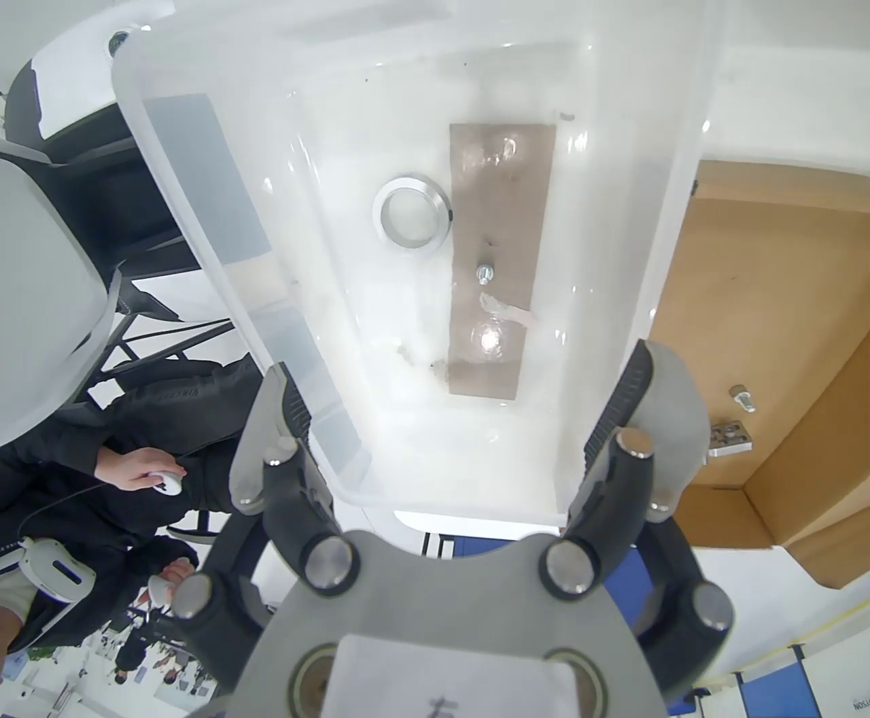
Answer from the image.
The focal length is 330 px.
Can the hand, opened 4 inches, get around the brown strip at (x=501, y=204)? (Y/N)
Y

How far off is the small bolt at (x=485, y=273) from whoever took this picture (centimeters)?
23.1 centimeters

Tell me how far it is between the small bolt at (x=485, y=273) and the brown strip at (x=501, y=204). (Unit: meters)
0.046 meters

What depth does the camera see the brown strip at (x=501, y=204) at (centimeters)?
20.7 centimeters

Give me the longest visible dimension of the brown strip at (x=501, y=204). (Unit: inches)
8.4 inches

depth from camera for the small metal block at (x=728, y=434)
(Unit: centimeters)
27.8 centimeters

